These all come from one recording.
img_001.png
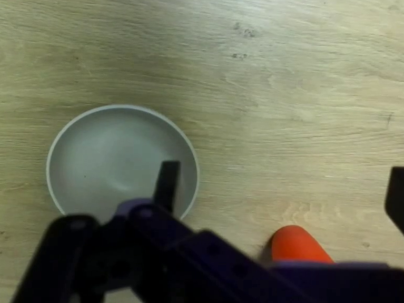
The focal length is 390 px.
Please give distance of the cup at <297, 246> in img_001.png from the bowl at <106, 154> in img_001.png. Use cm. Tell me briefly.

Around 24.7 cm.

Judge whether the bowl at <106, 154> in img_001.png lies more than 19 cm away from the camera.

Yes

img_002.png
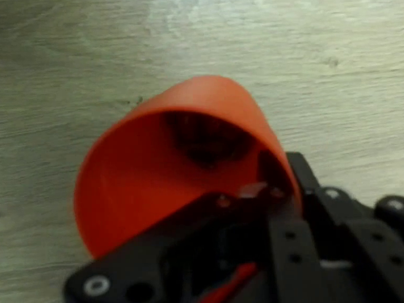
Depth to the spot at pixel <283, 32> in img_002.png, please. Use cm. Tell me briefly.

Roughly 25.8 cm from the viewpoint.

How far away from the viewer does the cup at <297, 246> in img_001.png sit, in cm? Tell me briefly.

45.8 cm.

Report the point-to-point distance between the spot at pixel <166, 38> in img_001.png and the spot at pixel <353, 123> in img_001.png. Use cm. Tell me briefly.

I get 24.3 cm.

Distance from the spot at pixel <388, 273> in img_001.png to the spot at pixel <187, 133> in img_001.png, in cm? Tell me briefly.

roughly 36.7 cm

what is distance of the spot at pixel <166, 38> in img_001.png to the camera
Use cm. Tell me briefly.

Its depth is about 41.2 cm.

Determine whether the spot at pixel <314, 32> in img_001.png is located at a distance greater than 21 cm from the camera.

Yes

